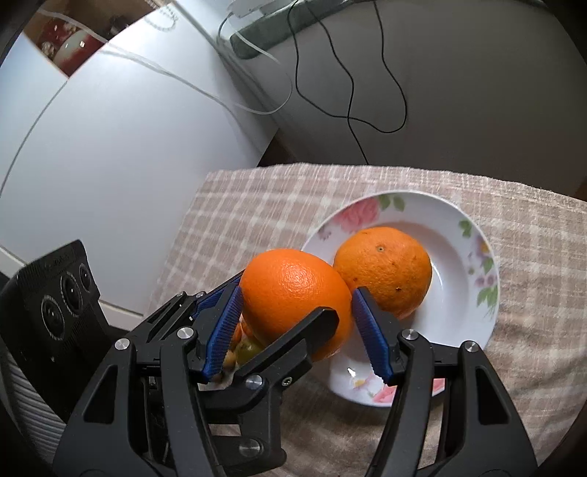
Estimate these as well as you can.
Give an estimate of the distance between the plate located at (473, 316) and the point at (418, 273). Give it in centimetres.
6.1

Judge whether the held orange located at (294, 294) lies more than 20 centimetres away from the camera. Answer yes or no.
No

Would you say the point at (127, 257) is behind the point at (418, 273), depth-wise, from the camera's view? Answer yes or no.
Yes

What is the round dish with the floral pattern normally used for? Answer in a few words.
Serving or holding food.

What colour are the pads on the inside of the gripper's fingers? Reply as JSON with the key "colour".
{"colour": "blue"}

Depth estimate for the plate located at (473, 316), please. Give it in centimetres.
11.9

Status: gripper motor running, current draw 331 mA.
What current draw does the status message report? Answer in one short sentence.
The reported current draw is 331 mA.

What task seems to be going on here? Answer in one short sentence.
The gripper seems to be picking up a fruit or placing it on a plate.

